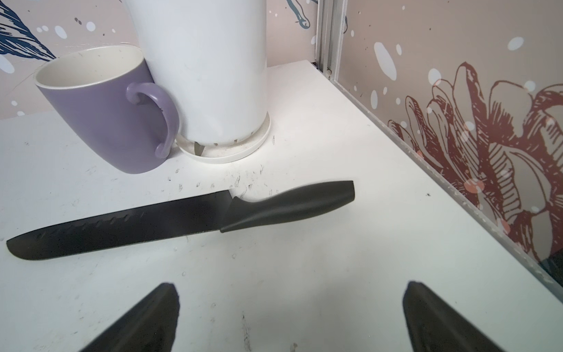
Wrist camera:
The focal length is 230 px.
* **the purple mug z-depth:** 20.2 centimetres.
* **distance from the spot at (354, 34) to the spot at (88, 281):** 46.9 centimetres.
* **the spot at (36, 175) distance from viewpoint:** 26.3 centimetres.
